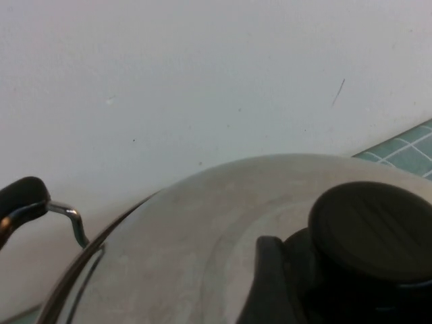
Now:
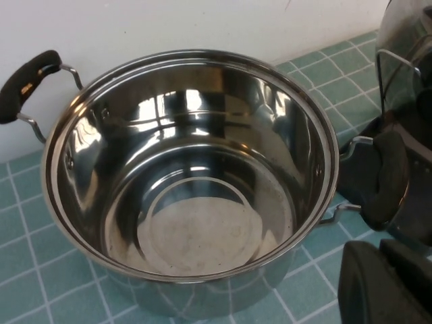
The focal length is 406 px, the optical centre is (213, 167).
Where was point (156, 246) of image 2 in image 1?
out of view
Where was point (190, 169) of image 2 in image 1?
out of view
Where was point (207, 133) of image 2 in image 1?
hidden
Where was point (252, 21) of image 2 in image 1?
[295, 117]
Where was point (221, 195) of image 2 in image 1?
out of view
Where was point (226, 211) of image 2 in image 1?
out of view
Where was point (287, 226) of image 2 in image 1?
out of view
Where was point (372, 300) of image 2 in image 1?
on the gripper
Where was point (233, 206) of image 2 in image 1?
out of view
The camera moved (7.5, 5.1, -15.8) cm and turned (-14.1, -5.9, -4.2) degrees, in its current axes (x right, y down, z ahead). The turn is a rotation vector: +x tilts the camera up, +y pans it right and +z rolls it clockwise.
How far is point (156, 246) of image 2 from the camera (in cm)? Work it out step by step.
Same point in image 1: out of view, so can't triangulate
Estimated depth ≈ 41.9 cm
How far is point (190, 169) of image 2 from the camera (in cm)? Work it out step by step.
Same point in image 1: out of view, so can't triangulate
Estimated depth ≈ 47.1 cm
